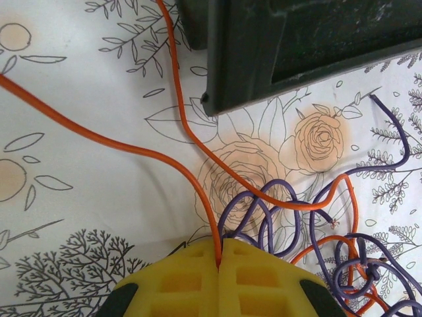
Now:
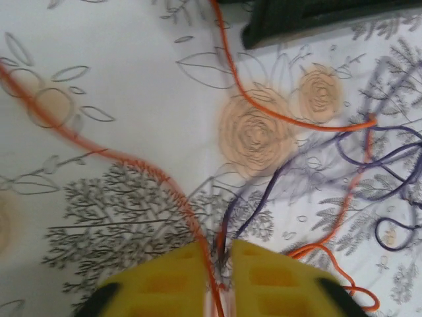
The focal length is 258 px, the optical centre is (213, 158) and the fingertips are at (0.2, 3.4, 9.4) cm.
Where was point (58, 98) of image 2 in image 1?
[10, 169]
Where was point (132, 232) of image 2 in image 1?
[91, 306]
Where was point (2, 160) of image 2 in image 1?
out of view
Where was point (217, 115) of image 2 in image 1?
[193, 174]
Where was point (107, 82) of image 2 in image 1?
[64, 147]
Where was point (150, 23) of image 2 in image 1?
[114, 79]
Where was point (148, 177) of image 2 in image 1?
[110, 246]
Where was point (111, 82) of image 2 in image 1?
[70, 147]
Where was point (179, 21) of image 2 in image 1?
[148, 73]
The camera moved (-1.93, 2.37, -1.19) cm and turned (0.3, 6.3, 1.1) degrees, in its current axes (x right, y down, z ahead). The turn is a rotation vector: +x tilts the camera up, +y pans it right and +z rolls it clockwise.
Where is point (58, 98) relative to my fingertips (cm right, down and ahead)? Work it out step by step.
In image 1: (10, 169)
Lens distortion: small
With the camera's turn undone = (10, 169) rotated by (-0.3, -6.3, -1.1) degrees = (-40, 176)
Parallax in x = -40 - 58 = -98 px
Pixels from centre = -40 - 213 = -253 px
Depth = (focal length * move right - pixels from centre * move ahead) / parallax = (258 * (-1.93) - (-253) * (-1.19)) / (-98) = (-497.94 - 301.07) / (-98) = -799.01 / (-98) = 8.2 cm
Right of the camera = (x - centre x) * depth / focal length = (58 - 213) * 8.2 / 258 = -4.9 cm
Down from the camera = (y - centre y) * depth / focal length = (98 - 158) * 8.2 / 258 = -1.9 cm
Offset = (right, down, depth) - fingertips = (-4.9, -1.9, 8.2) - (0.2, 3.4, 9.4) = (-5.1, -5.3, -1.2) cm
Would the fingertips close on that exact spot? no
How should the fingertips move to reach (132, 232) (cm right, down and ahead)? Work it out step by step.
In image 1: (91, 306)
Lens distortion: small
With the camera's turn undone = (91, 306) rotated by (-0.3, -6.3, -1.1) degrees = (57, 320)
Parallax in y = 320 - 232 = 88 px
Pixels from centre = 320 - 158 = 162 px
Depth = (focal length * move down - pixels from centre * move ahead) / parallax = (258 * 2.37 - 162 * (-1.19)) / 88 = (611.46 - (-192.78)) / 88 = 804.24 / 88 = 9.1 cm
Right of the camera = (x - centre x) * depth / focal length = (132 - 213) * 9.1 / 258 = -2.9 cm
Down from the camera = (y - centre y) * depth / focal length = (232 - 158) * 9.1 / 258 = 2.6 cm
Offset = (right, down, depth) - fingertips = (-2.9, 2.6, 9.1) - (0.2, 3.4, 9.4) = (-3.1, -0.8, -0.3) cm
Would the fingertips close on that exact spot? maybe
